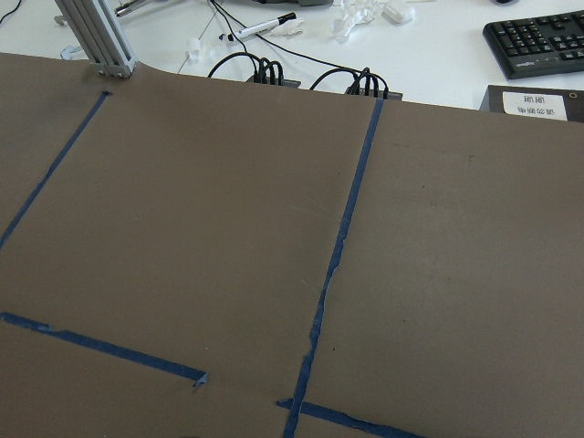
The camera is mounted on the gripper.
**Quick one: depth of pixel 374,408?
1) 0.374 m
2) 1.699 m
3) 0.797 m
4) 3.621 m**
1)

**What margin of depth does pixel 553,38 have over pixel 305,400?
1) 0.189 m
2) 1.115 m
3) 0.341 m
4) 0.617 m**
3)

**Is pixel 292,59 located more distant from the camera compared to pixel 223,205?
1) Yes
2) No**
1)

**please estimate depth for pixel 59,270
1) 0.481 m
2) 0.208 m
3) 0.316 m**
1)

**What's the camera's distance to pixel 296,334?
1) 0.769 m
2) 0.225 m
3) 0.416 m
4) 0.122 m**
3)

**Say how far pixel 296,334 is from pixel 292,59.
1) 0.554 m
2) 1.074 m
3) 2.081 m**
1)

